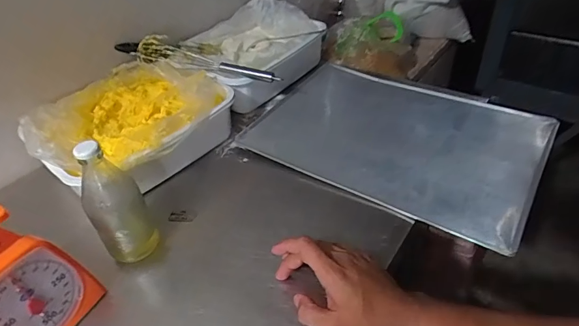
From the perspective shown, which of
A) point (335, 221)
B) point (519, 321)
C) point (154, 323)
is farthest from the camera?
point (335, 221)

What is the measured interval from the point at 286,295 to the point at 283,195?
17.3 cm

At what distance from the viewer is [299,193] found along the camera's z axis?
0.592 metres

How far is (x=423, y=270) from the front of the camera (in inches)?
42.32

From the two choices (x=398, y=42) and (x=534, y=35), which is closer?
(x=398, y=42)

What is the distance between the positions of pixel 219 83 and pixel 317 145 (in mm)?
217

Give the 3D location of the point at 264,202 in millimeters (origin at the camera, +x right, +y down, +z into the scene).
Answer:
(-37, 59, 583)

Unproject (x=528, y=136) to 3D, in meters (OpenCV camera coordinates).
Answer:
(0.400, -0.044, 0.654)

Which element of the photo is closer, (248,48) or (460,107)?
(460,107)

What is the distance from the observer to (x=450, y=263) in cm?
107.8

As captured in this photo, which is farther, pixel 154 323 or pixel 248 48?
pixel 248 48

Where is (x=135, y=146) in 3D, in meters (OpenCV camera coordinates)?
(-0.222, -0.024, 0.565)

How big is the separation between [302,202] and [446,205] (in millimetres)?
201

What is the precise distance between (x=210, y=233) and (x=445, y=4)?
0.891 meters

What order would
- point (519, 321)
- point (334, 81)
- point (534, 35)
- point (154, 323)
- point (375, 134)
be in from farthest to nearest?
1. point (534, 35)
2. point (334, 81)
3. point (375, 134)
4. point (154, 323)
5. point (519, 321)

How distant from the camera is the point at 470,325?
0.395 m

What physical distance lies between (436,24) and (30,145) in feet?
3.242

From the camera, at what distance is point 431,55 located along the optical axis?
104.2 centimetres

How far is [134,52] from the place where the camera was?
0.735 meters

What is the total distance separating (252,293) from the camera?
0.464 meters

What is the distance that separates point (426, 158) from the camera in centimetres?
62.1

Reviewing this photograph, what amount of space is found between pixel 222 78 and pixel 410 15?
1.914ft

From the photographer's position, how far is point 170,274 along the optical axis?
19.70 inches
